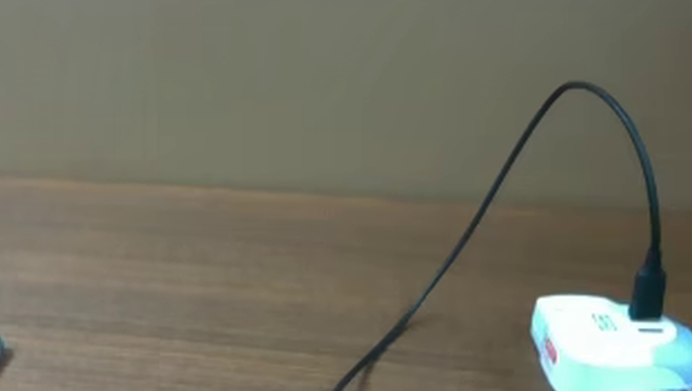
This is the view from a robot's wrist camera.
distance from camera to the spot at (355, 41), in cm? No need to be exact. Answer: Roughly 60 centimetres.
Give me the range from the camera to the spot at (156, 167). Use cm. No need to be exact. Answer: Depth: 65 centimetres.
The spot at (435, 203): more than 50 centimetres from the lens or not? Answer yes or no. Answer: yes
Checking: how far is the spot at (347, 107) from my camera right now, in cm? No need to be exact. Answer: Roughly 62 centimetres.
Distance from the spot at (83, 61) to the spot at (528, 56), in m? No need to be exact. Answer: Approximately 0.38 metres.
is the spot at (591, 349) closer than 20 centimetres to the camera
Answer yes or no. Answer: no
